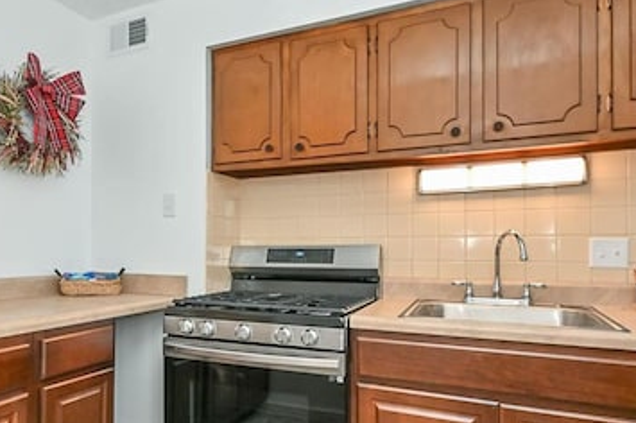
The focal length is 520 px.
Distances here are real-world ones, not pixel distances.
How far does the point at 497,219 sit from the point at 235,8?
1565 millimetres

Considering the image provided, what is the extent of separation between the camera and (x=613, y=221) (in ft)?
7.47

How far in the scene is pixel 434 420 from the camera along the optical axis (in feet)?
5.87

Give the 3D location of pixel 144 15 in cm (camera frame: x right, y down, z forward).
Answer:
(-94, -105, 271)

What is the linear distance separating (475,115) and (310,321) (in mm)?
1038

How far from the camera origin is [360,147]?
7.56ft

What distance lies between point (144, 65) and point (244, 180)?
0.81 metres

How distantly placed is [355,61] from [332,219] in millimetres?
758

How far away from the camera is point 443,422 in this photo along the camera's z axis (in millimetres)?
1779

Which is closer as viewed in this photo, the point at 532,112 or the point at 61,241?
the point at 532,112

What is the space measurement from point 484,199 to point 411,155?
1.39 feet

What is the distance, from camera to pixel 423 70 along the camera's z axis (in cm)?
224

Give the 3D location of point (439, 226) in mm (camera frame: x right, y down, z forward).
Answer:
(536, 75, 2471)

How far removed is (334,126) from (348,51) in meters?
0.33

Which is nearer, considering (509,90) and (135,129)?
(509,90)

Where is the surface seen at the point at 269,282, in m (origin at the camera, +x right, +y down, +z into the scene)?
(-0.25, 0.36, 2.58)

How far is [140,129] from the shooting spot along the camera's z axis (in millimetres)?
2670

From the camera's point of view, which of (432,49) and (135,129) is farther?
(135,129)

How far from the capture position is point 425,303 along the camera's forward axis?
230 cm

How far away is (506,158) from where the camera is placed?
2.36m

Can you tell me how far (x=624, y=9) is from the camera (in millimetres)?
2027
